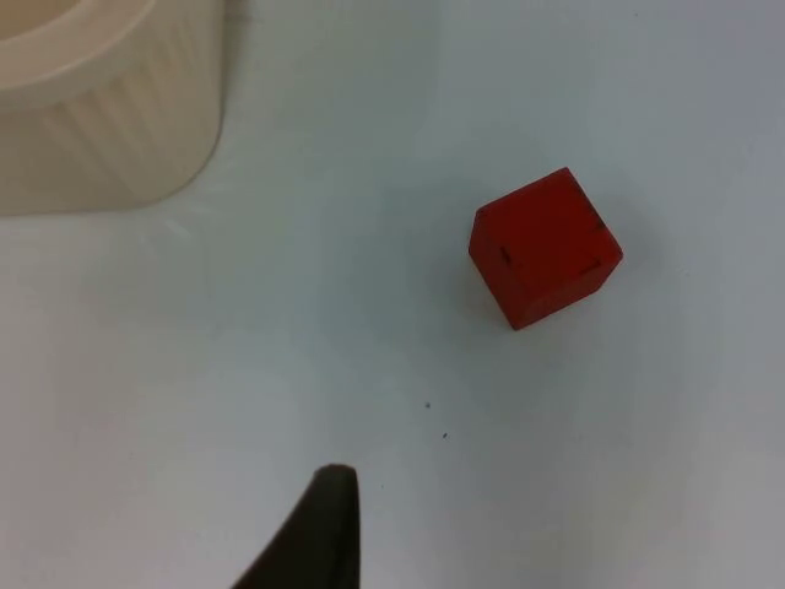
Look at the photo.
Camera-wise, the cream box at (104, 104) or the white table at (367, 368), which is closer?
The cream box is nearer.
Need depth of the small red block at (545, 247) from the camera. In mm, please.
Estimated at 337mm.
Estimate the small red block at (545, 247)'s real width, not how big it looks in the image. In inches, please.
I'd say 2.6in.
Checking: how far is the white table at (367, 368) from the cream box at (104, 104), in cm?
I'd say 16.8cm.
